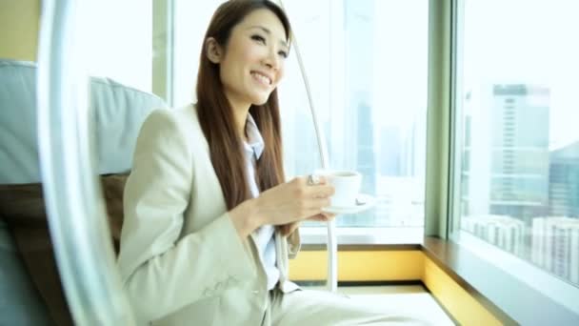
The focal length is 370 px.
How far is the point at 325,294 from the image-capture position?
0.86 meters

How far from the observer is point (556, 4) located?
3.80 ft

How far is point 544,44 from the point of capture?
1212 millimetres

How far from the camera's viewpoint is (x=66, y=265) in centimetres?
21

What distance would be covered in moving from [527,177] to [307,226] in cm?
80

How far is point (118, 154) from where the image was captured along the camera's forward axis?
767mm

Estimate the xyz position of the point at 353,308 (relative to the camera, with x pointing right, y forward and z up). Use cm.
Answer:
(14, 78, -31)

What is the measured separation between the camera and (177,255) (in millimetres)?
576

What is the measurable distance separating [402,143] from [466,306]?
0.84 m

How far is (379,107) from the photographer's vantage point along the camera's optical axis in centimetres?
189

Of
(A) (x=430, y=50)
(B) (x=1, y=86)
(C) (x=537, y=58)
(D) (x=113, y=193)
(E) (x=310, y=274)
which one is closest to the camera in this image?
(B) (x=1, y=86)

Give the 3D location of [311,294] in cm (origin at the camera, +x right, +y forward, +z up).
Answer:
(5, 85, -30)

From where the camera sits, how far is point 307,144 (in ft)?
5.04

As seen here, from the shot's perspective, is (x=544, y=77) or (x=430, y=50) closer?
(x=544, y=77)

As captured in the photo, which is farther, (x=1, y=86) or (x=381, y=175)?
(x=381, y=175)

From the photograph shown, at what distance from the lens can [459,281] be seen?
1.36 m

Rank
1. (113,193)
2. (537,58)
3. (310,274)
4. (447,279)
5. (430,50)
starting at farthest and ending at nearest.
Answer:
1. (430,50)
2. (447,279)
3. (537,58)
4. (310,274)
5. (113,193)

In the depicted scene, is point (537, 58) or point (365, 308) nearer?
point (365, 308)

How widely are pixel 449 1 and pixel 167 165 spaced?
1.68 metres

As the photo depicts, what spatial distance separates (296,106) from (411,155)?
0.80 meters

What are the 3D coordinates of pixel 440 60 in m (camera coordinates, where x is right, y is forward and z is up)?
(0.75, 1.81, 0.51)

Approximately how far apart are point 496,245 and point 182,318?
136cm

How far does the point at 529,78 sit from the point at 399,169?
0.77 meters
